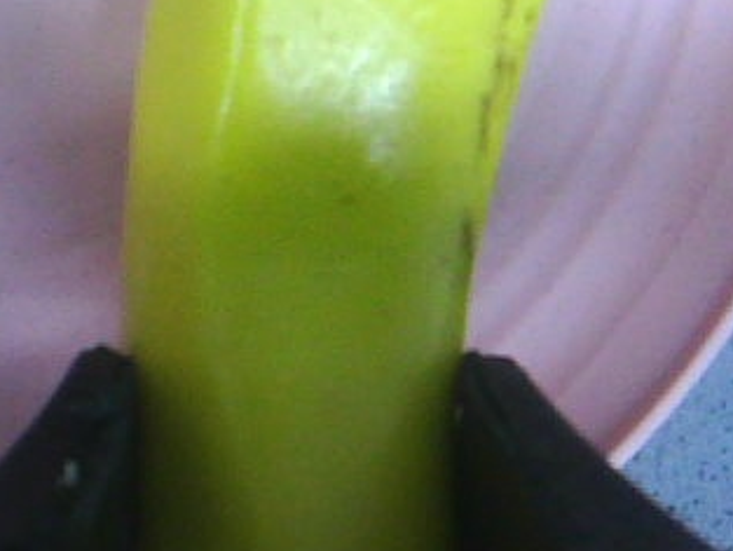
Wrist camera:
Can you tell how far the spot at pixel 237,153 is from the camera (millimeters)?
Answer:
about 103 millimeters
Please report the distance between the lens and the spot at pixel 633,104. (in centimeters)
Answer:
about 16.6 centimeters
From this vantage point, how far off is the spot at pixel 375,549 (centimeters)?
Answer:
about 7.9 centimeters
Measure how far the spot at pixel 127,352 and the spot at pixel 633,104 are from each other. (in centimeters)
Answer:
about 8.5 centimeters
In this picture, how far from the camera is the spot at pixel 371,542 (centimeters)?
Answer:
about 8.0 centimeters
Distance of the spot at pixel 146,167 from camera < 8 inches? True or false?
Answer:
true
